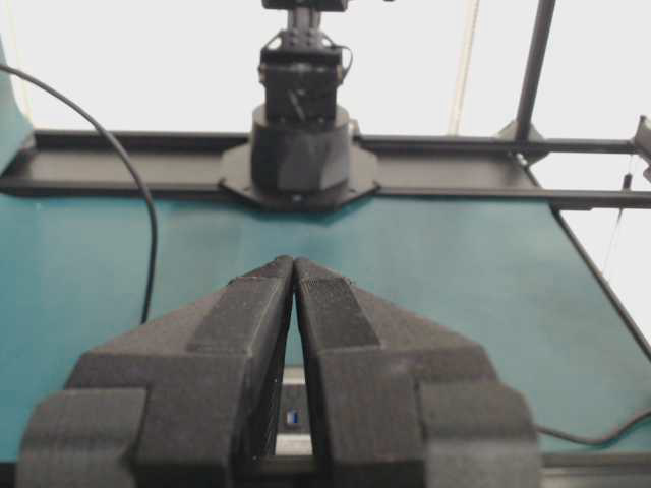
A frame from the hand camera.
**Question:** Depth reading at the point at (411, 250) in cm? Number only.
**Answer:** 68.9

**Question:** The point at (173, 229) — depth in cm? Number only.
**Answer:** 71.2

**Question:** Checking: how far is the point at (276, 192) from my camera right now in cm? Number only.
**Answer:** 76.2

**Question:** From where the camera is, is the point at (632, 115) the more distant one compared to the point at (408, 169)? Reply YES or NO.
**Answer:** YES

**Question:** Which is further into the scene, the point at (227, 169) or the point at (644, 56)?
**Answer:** point at (644, 56)

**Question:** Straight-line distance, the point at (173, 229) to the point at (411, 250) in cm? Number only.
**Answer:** 26.0

